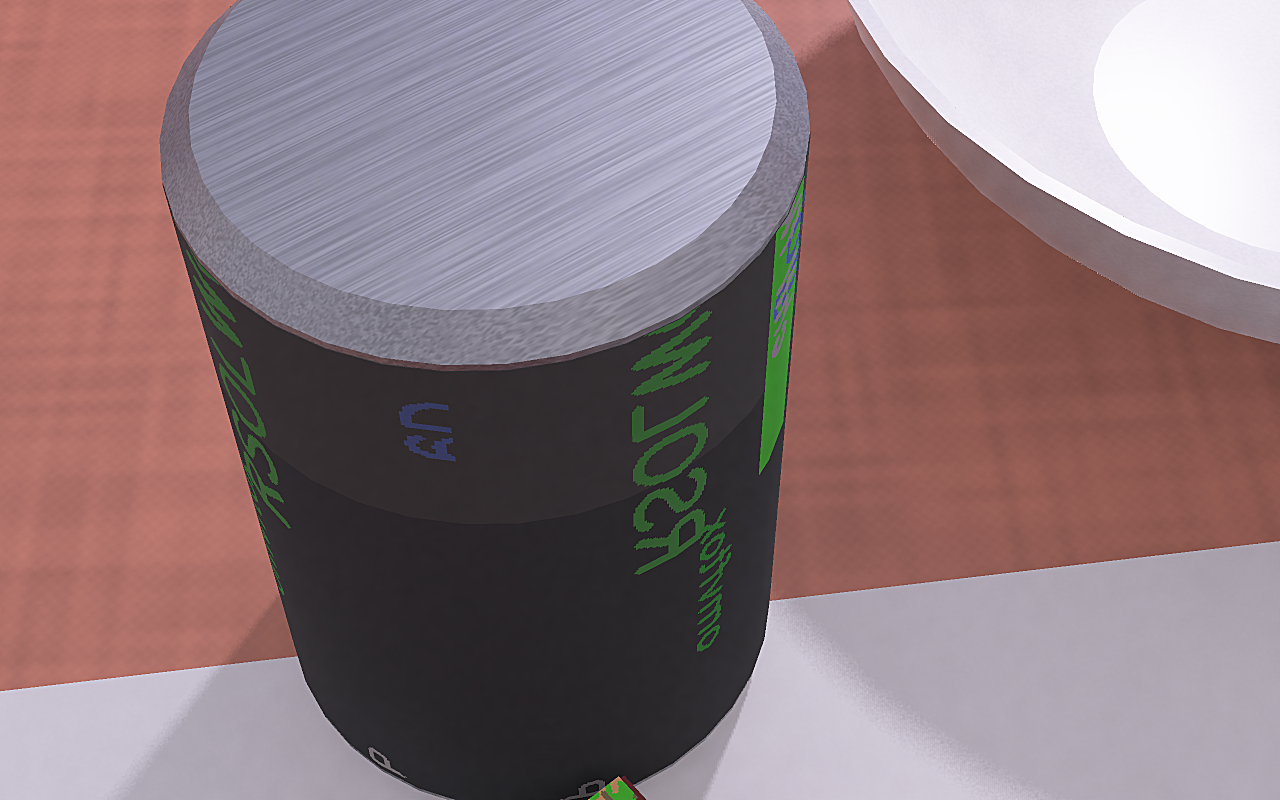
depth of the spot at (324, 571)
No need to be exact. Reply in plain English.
The spot at (324, 571) sits about 24 cm away.
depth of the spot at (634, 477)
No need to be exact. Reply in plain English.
The spot at (634, 477) sits about 22 cm away.
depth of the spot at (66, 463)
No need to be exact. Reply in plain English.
The spot at (66, 463) sits about 32 cm away.
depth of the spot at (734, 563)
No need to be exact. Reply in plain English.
The spot at (734, 563) sits about 25 cm away.
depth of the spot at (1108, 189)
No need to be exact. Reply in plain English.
The spot at (1108, 189) sits about 35 cm away.
